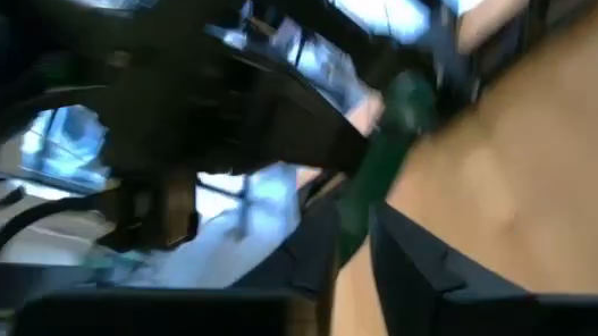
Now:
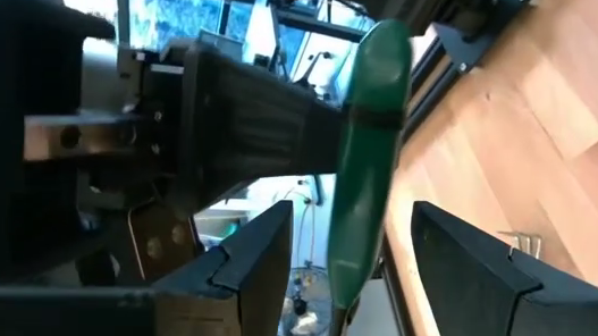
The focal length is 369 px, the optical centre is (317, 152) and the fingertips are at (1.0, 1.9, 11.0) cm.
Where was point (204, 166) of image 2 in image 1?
[263, 145]
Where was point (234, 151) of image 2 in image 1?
[279, 141]
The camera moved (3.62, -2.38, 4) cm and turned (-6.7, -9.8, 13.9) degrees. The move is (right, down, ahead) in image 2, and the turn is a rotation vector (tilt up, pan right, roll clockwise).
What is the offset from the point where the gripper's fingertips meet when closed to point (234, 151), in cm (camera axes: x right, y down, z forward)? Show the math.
In image 1: (279, 141)
Lens distortion: small
Corrected for the turn = (279, 141) rotated by (6.7, 9.8, -13.9) degrees = (335, 100)
Disparity in x = 335 − 234 = 101 px
Pixels from centre = 335 − 317 = 18 px
Depth = (focal length × move right − pixels from centre × move ahead) / disparity = (369 × 3.62 − 18 × 4) / 101 = (1335.78 − 72) / 101 = 1263.78 / 101 = 12.5 cm
Right of the camera = (x − centre x) × depth / focal length = (234 − 317) × 12.5 / 369 = -2.8 cm
Down from the camera = (y − centre y) × depth / focal length = (151 − 152) × 12.5 / 369 = 0.0 cm
From the fingertips = (right, down, depth) − fingertips = (-2.8, 0.0, 12.5) − (1.0, 1.9, 11.0) = (-3.8, -1.9, 1.5) cm
Between the fingers? no
